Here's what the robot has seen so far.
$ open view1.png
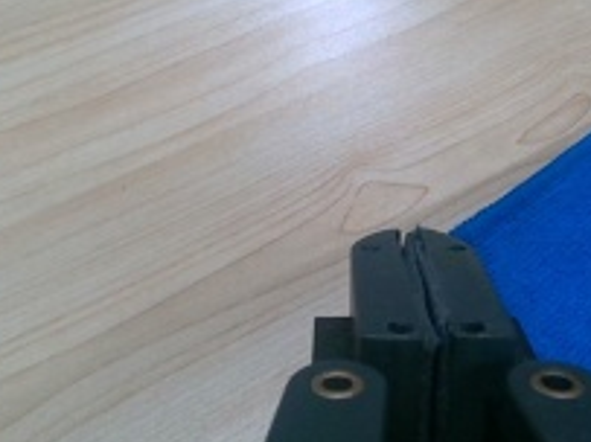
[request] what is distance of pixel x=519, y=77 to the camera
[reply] approximately 22.0cm
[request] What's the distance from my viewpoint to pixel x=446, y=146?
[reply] approximately 20.0cm
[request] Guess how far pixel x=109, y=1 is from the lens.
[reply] approximately 24.2cm
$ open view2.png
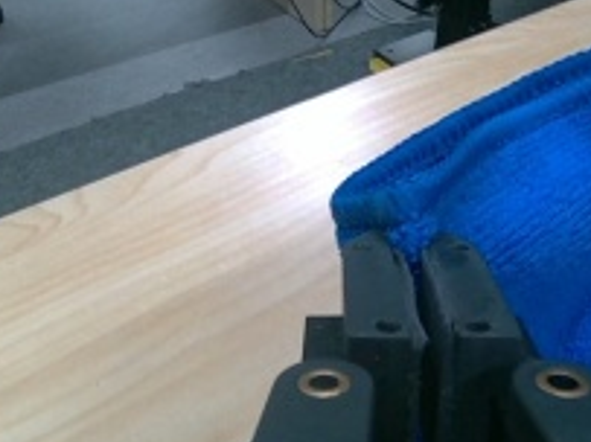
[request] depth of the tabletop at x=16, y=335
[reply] approximately 27.2cm
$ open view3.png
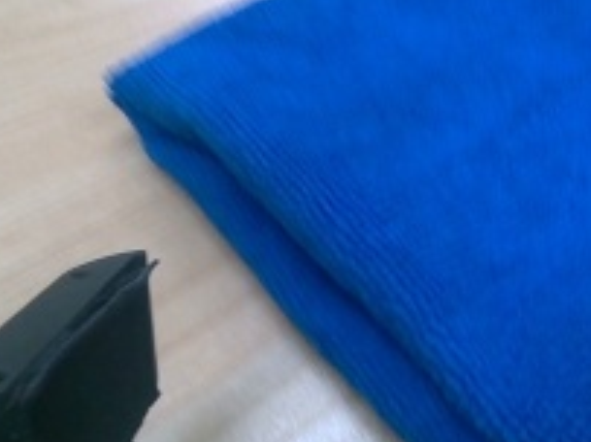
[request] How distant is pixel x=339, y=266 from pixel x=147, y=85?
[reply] approximately 6.2cm
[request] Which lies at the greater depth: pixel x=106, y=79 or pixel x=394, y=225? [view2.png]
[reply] pixel x=106, y=79
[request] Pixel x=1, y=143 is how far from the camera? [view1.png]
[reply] approximately 20.1cm
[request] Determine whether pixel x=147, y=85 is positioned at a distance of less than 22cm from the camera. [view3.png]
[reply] yes
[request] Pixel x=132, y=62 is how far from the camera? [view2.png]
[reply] approximately 156.2cm
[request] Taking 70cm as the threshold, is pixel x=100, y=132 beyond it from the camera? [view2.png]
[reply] yes
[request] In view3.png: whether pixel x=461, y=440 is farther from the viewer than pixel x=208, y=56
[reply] no
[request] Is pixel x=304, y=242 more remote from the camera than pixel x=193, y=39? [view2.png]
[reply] no
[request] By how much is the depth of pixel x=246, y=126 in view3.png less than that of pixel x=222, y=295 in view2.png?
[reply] 15.5cm
